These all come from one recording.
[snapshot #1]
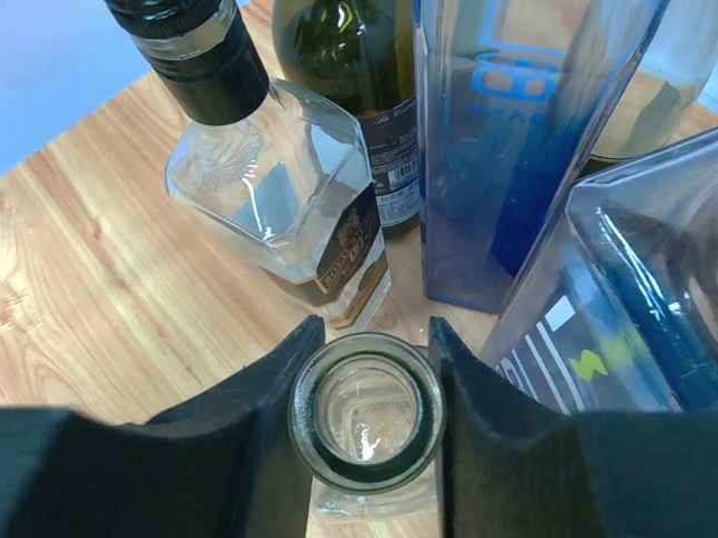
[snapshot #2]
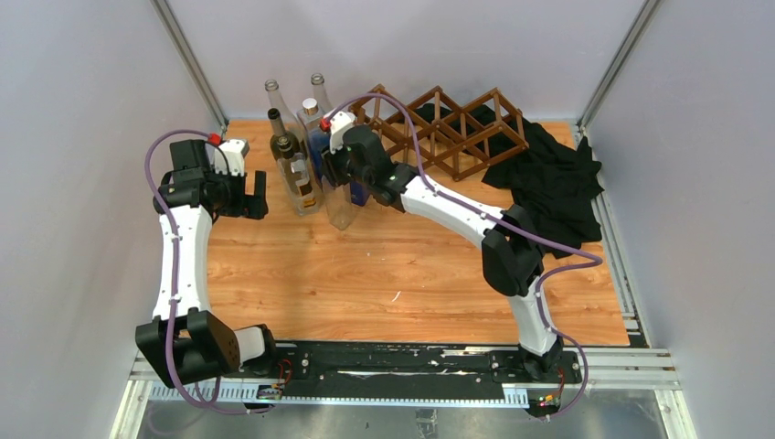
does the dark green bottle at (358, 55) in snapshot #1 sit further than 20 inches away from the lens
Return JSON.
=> {"answer": false}
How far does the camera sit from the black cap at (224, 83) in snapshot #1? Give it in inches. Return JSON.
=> {"answer_in": 5.5}
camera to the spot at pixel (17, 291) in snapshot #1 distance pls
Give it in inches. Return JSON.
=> {"answer_in": 16.2}
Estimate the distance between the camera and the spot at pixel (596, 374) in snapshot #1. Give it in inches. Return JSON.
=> {"answer_in": 3.9}
